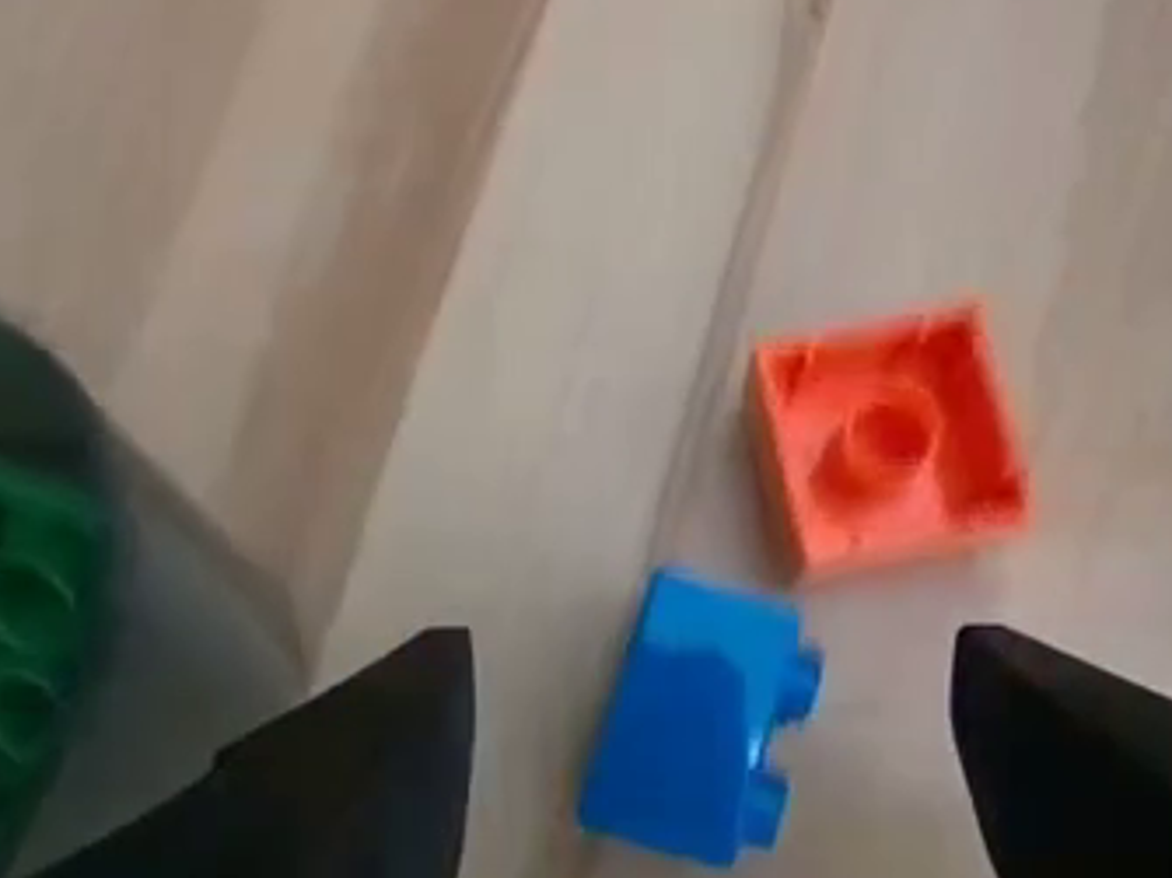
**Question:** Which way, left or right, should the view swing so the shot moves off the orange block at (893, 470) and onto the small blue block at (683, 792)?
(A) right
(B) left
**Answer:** (B)

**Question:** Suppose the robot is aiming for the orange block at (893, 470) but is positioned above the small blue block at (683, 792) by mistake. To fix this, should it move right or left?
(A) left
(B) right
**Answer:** (B)

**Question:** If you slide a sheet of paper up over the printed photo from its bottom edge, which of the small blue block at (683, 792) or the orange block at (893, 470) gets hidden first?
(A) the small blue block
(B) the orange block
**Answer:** (A)

